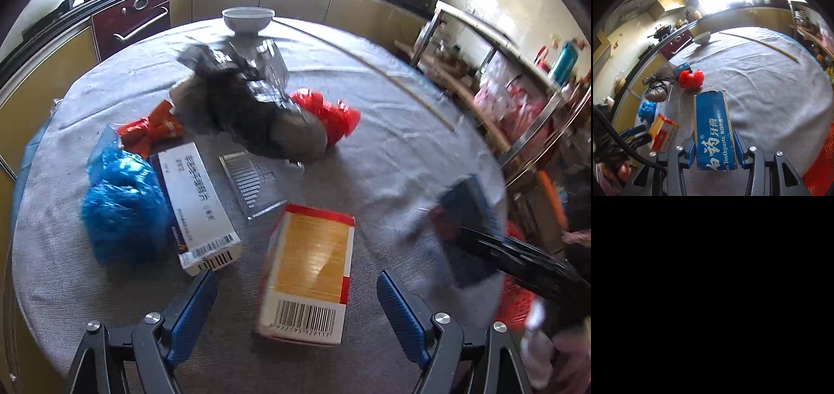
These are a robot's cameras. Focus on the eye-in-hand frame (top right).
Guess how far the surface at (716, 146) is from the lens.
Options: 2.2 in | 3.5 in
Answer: 3.5 in
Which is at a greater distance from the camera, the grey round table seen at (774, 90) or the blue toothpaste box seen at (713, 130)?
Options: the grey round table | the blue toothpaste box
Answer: the grey round table
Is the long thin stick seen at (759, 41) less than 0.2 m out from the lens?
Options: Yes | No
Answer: No
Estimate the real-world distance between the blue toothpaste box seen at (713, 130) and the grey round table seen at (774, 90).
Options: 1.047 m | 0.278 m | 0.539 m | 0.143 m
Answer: 0.143 m
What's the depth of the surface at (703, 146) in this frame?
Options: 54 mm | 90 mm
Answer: 90 mm
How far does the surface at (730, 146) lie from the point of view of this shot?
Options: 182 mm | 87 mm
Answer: 87 mm
